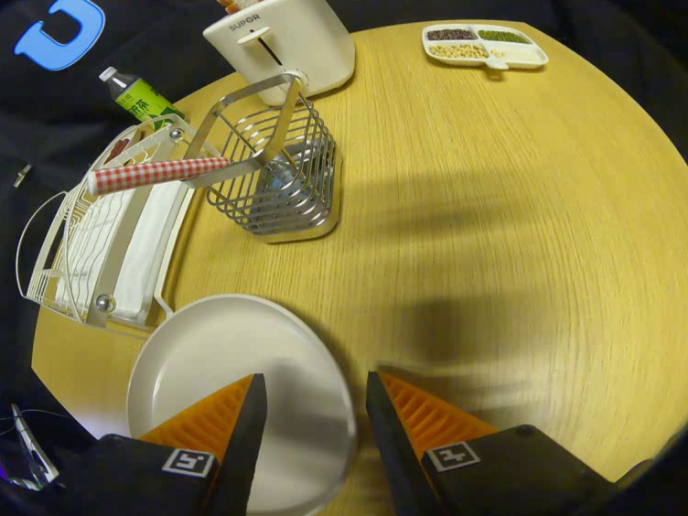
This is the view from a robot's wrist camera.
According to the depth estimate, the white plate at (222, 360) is 7.9in from the camera.
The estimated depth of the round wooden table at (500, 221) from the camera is 7.3in.
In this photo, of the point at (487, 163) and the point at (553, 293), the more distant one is the point at (487, 163).
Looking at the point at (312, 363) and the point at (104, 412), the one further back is the point at (104, 412).
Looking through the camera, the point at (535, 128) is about 7.8in away.
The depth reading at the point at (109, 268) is 7.4in.
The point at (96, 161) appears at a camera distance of 21.2in.
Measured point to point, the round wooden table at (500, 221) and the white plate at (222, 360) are 9.1in apart.
